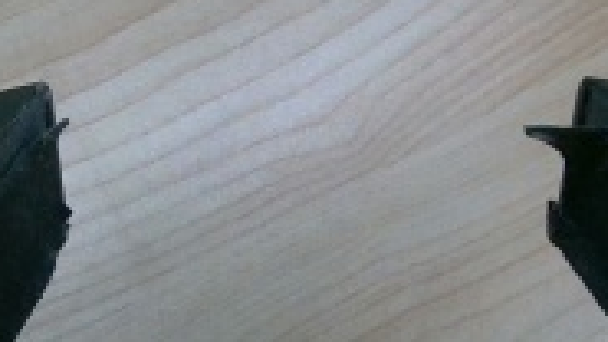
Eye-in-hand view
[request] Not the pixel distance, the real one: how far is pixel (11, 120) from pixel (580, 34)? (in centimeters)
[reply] 16.4 cm
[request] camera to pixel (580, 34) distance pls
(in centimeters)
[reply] 20.2 cm
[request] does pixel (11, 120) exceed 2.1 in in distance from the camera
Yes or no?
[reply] yes
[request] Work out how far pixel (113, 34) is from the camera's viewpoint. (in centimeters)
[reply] 19.0 cm
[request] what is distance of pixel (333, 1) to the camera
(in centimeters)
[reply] 20.1 cm
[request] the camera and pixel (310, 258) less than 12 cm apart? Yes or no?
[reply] no
